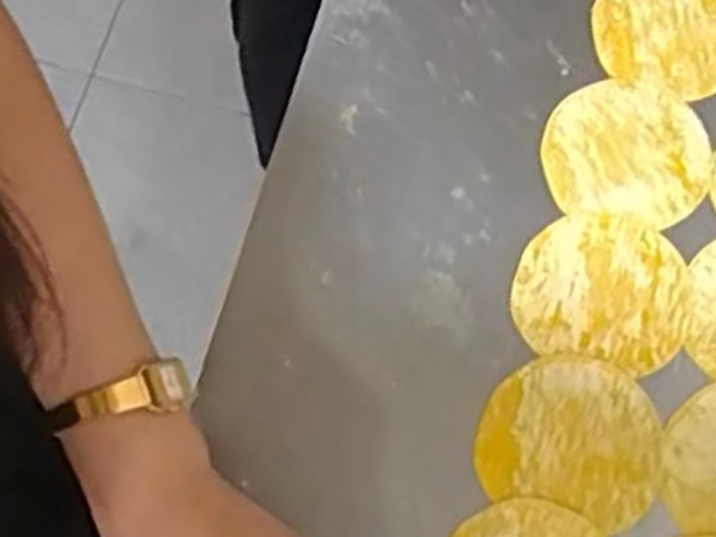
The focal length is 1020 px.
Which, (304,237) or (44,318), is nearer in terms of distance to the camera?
(44,318)

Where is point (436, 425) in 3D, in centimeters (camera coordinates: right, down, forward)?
(3.6, 7.2, 46.5)

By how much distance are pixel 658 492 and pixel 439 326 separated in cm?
12.6

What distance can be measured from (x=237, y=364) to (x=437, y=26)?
0.666 ft

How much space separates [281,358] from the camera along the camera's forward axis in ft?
1.59

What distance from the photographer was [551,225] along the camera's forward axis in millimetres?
492

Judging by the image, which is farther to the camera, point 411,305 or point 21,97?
point 411,305

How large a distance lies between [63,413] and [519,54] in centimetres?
28.9

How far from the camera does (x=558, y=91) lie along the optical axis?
516mm

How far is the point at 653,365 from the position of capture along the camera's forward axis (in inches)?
18.46

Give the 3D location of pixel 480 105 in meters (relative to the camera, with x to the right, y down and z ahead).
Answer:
(0.062, -0.083, 0.517)

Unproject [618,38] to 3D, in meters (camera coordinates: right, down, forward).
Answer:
(0.136, -0.120, 0.529)

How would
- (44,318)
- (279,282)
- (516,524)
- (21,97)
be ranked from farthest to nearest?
(279,282) → (516,524) → (21,97) → (44,318)

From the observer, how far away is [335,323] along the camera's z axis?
485mm

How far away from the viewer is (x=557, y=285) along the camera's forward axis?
484 millimetres

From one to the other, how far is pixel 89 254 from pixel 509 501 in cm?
21.0

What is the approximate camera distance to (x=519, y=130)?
512 millimetres

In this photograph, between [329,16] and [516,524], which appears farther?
[329,16]

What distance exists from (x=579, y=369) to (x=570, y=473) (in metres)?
0.05

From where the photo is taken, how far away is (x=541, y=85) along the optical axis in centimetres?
51.7

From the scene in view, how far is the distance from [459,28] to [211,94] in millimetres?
841

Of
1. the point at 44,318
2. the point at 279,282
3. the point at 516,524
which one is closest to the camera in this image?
the point at 44,318

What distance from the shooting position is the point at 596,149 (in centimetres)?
50.5
